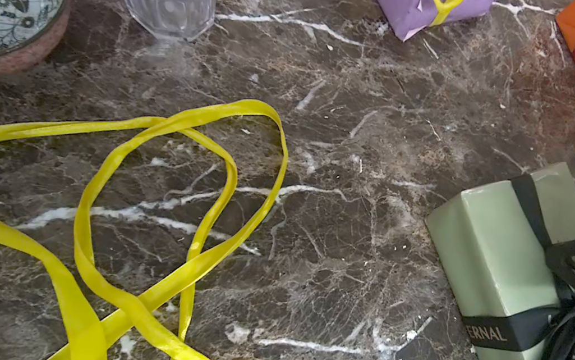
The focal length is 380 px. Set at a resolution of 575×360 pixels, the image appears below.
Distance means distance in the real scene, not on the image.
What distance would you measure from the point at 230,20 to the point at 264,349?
267mm

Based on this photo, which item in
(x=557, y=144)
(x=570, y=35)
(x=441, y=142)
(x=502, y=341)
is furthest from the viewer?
(x=570, y=35)

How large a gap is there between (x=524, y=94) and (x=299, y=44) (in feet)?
0.891

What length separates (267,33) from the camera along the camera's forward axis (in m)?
0.373

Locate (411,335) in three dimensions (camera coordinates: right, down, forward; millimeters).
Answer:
(104, 122, 298)

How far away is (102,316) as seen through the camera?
0.281 metres

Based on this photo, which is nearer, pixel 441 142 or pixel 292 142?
pixel 292 142

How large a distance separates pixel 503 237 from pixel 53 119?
1.133 feet

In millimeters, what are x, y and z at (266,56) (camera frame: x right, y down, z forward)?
(-15, -105, 364)

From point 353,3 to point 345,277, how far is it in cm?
26.9

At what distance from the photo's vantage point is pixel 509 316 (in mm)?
248

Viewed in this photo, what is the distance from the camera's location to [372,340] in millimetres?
294

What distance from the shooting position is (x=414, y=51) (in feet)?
1.298

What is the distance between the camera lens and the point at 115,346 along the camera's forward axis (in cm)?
27.7

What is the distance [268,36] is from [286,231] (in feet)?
0.572

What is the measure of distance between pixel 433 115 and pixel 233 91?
0.196 m

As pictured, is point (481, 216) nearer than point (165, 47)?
Yes

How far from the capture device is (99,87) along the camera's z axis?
0.333m

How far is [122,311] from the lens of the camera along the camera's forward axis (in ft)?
0.888

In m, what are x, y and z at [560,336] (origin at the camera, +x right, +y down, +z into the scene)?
(0.202, 0.110, 0.238)

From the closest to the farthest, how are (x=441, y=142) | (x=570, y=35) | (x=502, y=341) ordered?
(x=502, y=341)
(x=441, y=142)
(x=570, y=35)

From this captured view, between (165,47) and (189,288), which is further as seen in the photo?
(165,47)

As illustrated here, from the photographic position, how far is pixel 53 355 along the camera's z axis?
27.0 cm
